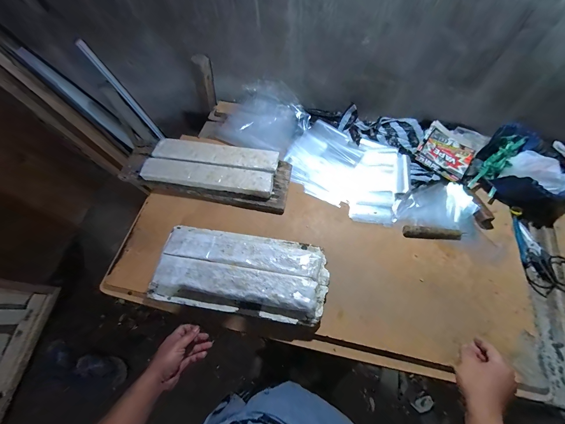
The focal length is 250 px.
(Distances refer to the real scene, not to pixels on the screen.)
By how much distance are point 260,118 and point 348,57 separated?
32.7 cm

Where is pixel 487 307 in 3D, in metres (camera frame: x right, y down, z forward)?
(0.477, 0.222, 0.576)

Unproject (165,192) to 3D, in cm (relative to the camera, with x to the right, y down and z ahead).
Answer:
(-33.3, -5.6, 70.6)

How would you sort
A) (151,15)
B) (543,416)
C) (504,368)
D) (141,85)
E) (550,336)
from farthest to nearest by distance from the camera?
(543,416), (141,85), (151,15), (550,336), (504,368)

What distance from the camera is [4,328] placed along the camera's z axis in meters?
1.124

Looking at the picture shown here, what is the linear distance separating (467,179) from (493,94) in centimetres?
23.3

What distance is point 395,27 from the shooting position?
60.1cm

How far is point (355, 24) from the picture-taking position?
61.5cm

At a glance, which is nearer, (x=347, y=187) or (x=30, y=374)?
(x=347, y=187)

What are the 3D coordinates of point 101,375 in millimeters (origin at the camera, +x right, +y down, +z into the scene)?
(-893, 806, 1221)

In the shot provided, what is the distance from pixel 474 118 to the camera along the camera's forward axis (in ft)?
2.449

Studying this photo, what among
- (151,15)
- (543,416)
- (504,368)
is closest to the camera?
(504,368)

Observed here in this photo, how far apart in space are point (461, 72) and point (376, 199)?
15.43 inches

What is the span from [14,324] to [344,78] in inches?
69.74

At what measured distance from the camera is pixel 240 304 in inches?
21.91

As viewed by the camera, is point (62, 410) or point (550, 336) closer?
point (550, 336)

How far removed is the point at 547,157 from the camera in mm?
699

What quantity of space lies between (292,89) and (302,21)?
205 mm

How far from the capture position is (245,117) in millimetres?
871

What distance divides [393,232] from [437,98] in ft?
1.385

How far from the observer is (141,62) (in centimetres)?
91.8

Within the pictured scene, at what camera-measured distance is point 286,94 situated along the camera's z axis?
829 millimetres

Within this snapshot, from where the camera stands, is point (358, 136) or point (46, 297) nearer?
point (358, 136)
